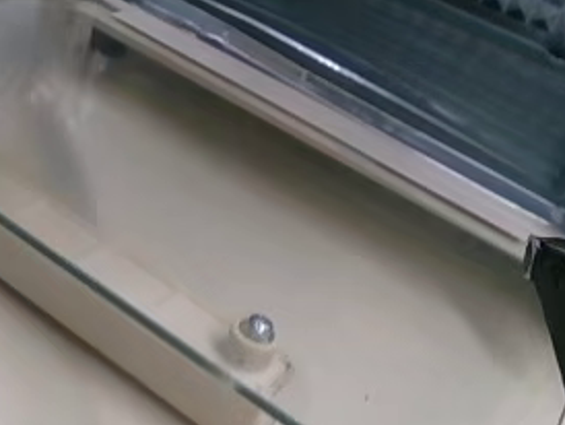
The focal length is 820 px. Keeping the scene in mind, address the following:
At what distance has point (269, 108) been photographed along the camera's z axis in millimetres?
304

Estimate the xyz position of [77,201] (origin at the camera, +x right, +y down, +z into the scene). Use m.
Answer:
(-0.072, -0.004, 0.283)

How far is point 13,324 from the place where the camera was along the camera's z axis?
0.230 metres

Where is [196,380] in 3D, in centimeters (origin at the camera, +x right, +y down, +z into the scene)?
(-2.2, 4.3, 20.5)

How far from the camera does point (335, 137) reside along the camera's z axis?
30.1 centimetres

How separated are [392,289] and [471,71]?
0.148 m

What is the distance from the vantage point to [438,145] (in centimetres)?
32.5

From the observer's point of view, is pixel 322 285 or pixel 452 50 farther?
pixel 452 50

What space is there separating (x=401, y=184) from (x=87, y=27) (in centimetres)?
17.7

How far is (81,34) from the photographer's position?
1.238ft

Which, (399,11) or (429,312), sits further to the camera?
(399,11)

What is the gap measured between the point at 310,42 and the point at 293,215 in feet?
0.297

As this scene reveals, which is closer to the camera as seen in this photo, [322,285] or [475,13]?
[322,285]

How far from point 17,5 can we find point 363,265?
0.695ft

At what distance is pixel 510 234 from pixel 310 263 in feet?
0.229

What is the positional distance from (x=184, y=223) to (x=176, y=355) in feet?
0.310

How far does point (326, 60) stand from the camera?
0.355m

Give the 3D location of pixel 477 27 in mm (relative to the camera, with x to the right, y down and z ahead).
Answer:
(107, -102, 461)

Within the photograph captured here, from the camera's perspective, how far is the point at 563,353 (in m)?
0.097

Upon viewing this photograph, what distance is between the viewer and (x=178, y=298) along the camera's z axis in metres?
0.213

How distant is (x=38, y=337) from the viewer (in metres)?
0.227
